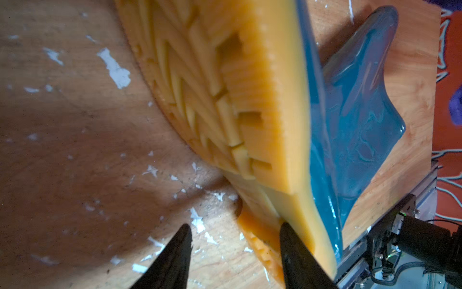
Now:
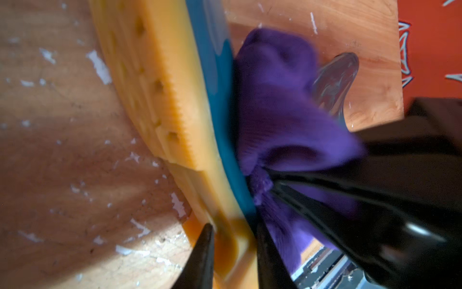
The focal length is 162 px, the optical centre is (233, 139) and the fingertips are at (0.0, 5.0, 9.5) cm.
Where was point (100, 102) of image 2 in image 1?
[115, 109]
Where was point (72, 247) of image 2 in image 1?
[88, 267]
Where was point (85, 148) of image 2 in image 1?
[99, 163]
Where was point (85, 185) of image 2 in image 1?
[100, 203]
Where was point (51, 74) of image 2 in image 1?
[59, 78]
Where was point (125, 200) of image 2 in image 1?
[143, 217]
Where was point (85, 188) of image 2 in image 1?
[100, 206]
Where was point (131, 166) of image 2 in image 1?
[149, 180]
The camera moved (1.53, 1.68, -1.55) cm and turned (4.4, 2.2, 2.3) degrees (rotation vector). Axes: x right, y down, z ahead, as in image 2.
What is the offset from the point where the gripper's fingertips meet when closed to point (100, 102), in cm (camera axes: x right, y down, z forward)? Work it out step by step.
Same point in image 1: (115, 109)
Lens distortion: small
With the camera's turn undone = (115, 109) rotated by (-4.4, -2.2, -2.3) degrees = (106, 126)
Shift in y = 126 − 102 = 24 px
Pixels from centre = 126 − 139 = -13 px
Depth = (focal length × move down − pixels from centre × move ahead) / shift = (162 × 1.68 − (-13) × (-1.55)) / 24 = (272.16 − 20.15) / 24 = 252.01 / 24 = 10.5 cm
Right of the camera = (x − centre x) × depth / focal length = (100 − 233) × 10.5 / 162 = -8.6 cm
Down from the camera = (y − centre y) × depth / focal length = (102 − 139) × 10.5 / 162 = -2.4 cm
Offset = (right, down, depth) − fingertips = (-8.6, -2.4, 10.5) − (0.0, 5.0, 9.5) = (-8.6, -7.4, 1.0) cm
Would the fingertips close on that exact spot? no
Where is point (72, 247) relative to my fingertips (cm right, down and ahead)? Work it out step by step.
Same point in image 1: (88, 267)
Lens distortion: small
With the camera's turn undone = (88, 267) rotated by (-4.4, -2.2, -2.3) degrees = (72, 301)
Shift in y = 301 − 247 = 54 px
Pixels from centre = 301 − 139 = 162 px
Depth = (focal length × move down − pixels from centre × move ahead) / shift = (162 × 1.68 − 162 × (-1.55)) / 54 = (272.16 − (-251.1)) / 54 = 523.26 / 54 = 9.7 cm
Right of the camera ≈ -9.7 cm
Down from the camera ≈ 6.0 cm
Offset = (right, down, depth) − fingertips = (-9.7, 6.0, 9.7) − (0.0, 5.0, 9.5) = (-9.7, 1.0, 0.2) cm
Would the fingertips close on that exact spot? no
